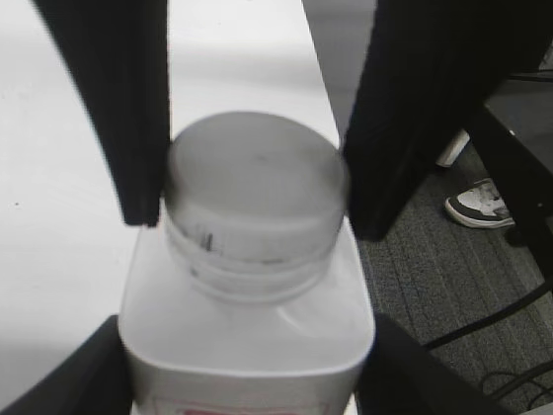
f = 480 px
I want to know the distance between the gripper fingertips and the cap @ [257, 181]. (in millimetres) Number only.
48
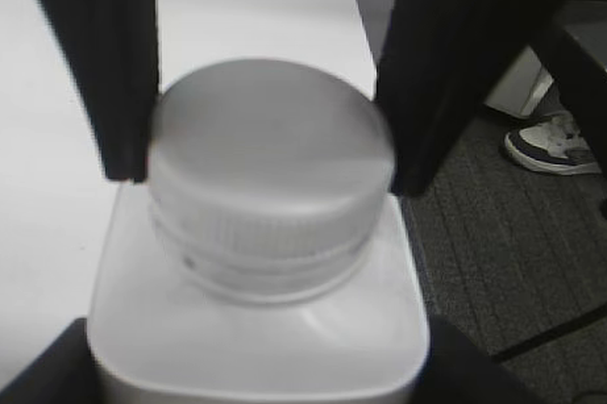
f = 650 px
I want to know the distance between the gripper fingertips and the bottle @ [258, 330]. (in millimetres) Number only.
24
